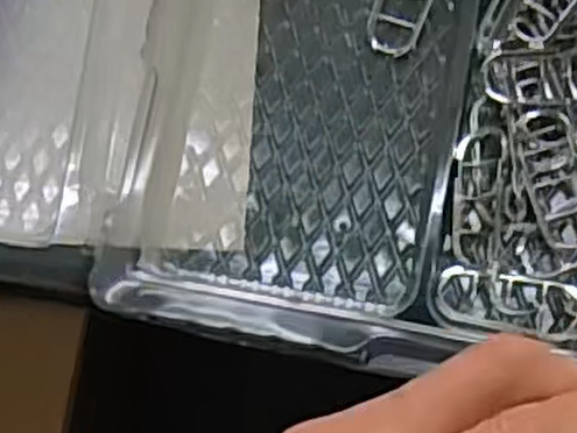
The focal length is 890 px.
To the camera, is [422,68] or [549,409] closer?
[549,409]

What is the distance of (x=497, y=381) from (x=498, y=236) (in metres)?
0.118

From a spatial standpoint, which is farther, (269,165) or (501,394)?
(269,165)

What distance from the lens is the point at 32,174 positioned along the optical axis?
361 mm

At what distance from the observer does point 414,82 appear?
13.51 inches

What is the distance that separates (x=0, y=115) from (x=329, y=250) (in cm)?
14.4

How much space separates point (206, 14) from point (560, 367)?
7.96 inches

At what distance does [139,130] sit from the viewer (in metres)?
0.347

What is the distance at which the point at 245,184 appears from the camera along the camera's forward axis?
0.350 m

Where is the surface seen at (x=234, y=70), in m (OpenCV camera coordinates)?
(-0.021, -0.058, 0.353)

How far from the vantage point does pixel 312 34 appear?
1.151ft

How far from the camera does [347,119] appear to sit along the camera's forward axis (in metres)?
0.347

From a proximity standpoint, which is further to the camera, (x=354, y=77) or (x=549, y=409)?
(x=354, y=77)

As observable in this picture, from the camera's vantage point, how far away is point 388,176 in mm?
342

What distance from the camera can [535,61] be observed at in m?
0.325

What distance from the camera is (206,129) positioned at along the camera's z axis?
1.147 ft

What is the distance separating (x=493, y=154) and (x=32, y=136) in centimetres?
18.2

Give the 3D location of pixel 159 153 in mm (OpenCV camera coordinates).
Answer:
(-50, -25, 347)

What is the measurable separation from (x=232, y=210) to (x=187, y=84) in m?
0.052

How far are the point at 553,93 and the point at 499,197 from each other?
0.044 meters

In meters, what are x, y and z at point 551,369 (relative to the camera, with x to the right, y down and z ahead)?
(0.065, 0.038, 0.221)
